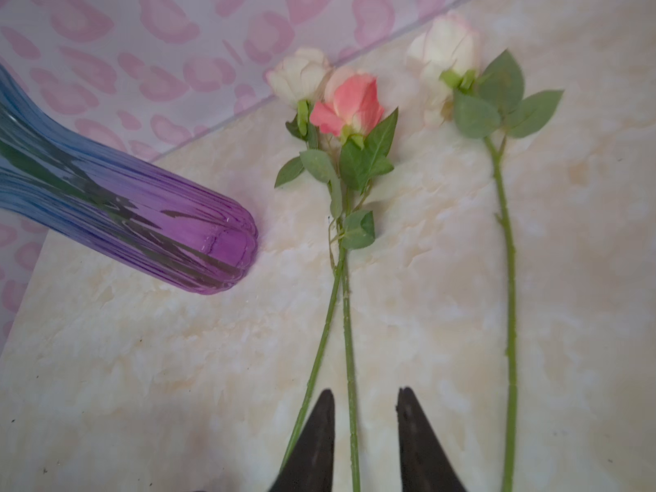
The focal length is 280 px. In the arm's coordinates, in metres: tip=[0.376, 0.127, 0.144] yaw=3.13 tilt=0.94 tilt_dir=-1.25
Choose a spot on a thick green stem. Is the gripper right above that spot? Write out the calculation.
Thick green stem: pixel (496, 154)
Spot straight below the gripper: (432, 386)
Error right in the picture ~ 0.075 m
Error up in the picture ~ 0.173 m
Picture right, in the arm's axes = (cos(yaw), sin(yaw)) = (cos(3.13), sin(3.13)) = (-1.000, 0.012)
Picture up, in the arm's axes = (-sin(yaw), cos(yaw)) = (-0.012, -1.000)
Move = error right * picture right + error up * picture up = 0.075 * (-1.000, 0.012) + 0.173 * (-0.012, -1.000) = (-0.077, -0.172) m
Goal = tip + move = (0.376, 0.127) + (-0.077, -0.172) = (0.299, -0.045) m
Length of the move = sqrt((-0.077)**2 + (-0.172)**2) = 0.188 m
Lined up (within 0.02 m)? 0.188 >= 0.02, so no
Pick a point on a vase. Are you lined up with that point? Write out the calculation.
Vase: pixel (162, 224)
Spot straight below the gripper: (432, 386)
Error right in the picture ~ -0.195 m
Error up in the picture ~ 0.119 m
Picture right, in the arm's axes = (cos(yaw), sin(yaw)) = (cos(3.13), sin(3.13)) = (-1.000, 0.012)
Picture up, in the arm's axes = (-sin(yaw), cos(yaw)) = (-0.012, -1.000)
Move = error right * picture right + error up * picture up = -0.195 * (-1.000, 0.012) + 0.119 * (-0.012, -1.000) = (0.194, -0.121) m
Goal = tip + move = (0.376, 0.127) + (0.194, -0.121) = (0.570, 0.006) m
Length of the move = sqrt(0.194**2 + (-0.121)**2) = 0.229 m
Lined up (within 0.02 m)? 0.229 >= 0.02, so no
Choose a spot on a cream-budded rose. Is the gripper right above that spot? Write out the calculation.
Cream-budded rose: pixel (297, 77)
Spot straight below the gripper: (432, 386)
Error right in the picture ~ -0.111 m
Error up in the picture ~ 0.300 m
Picture right, in the arm's axes = (cos(yaw), sin(yaw)) = (cos(3.13), sin(3.13)) = (-1.000, 0.012)
Picture up, in the arm's axes = (-sin(yaw), cos(yaw)) = (-0.012, -1.000)
Move = error right * picture right + error up * picture up = -0.111 * (-1.000, 0.012) + 0.300 * (-0.012, -1.000) = (0.107, -0.301) m
Goal = tip + move = (0.376, 0.127) + (0.107, -0.301) = (0.483, -0.174) m
Length of the move = sqrt(0.107**2 + (-0.301)**2) = 0.319 m
Lined up (within 0.02 m)? 0.319 >= 0.02, so no
